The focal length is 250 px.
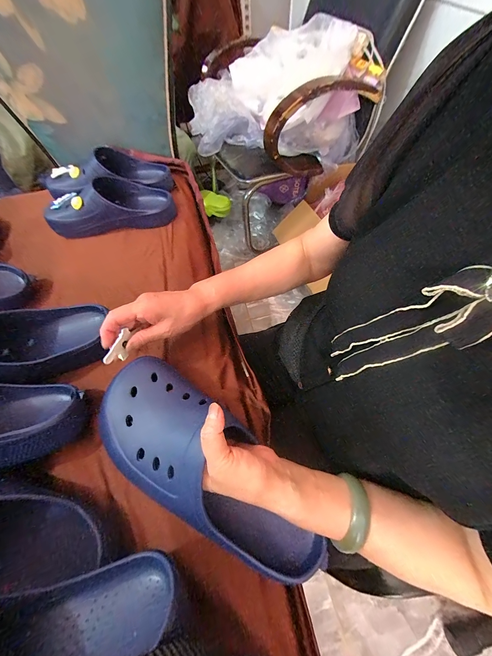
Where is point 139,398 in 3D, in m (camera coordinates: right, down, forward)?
(-0.120, 0.080, 0.285)

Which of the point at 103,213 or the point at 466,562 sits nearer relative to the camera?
the point at 466,562

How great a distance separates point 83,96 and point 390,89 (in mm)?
986

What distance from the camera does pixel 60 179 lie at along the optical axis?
1.857ft

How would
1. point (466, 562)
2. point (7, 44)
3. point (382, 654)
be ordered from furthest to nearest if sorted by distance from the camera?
point (382, 654) → point (7, 44) → point (466, 562)

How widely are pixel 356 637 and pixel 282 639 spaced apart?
2.169ft

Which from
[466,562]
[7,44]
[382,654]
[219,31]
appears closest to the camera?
[466,562]

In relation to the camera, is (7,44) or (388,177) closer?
(388,177)

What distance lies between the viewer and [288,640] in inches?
9.92

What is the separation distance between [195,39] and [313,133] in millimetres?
1116

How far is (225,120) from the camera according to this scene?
924 mm

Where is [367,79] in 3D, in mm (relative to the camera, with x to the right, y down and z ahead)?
(398, -811, 825)

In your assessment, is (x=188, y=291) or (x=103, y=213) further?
(x=103, y=213)

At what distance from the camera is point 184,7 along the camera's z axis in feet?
3.999

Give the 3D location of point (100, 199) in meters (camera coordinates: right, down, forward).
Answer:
(-0.276, -0.243, 0.478)

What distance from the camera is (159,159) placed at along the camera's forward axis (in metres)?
0.618

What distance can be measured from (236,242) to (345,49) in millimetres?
767

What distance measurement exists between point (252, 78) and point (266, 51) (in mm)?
111

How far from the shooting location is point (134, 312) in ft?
0.976

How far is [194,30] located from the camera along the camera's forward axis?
4.323ft

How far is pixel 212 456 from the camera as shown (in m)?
0.221

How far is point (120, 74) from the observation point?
0.562 m

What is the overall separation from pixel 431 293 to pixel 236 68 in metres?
1.190
